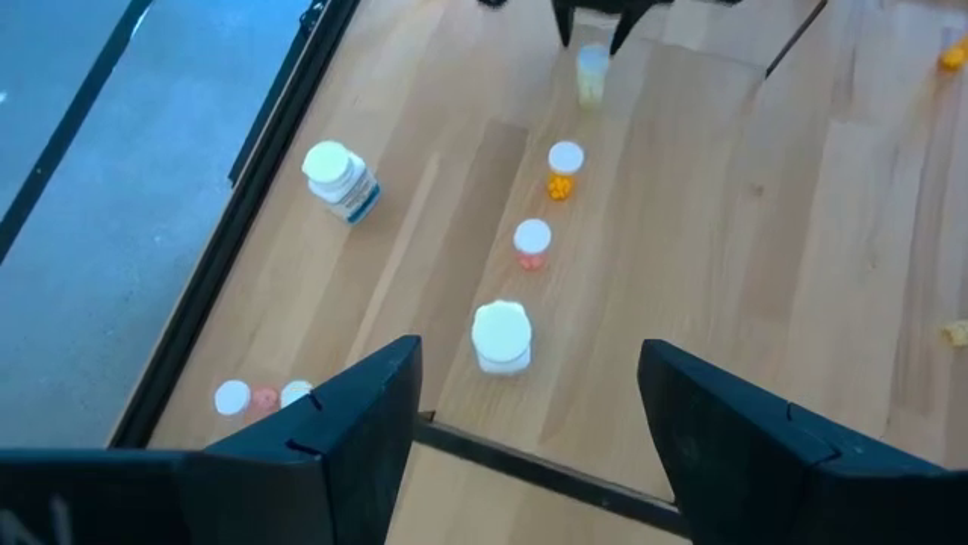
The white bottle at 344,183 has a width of 50 mm.
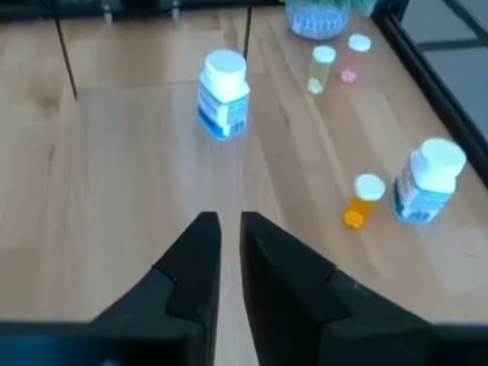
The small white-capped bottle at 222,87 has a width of 52 mm.
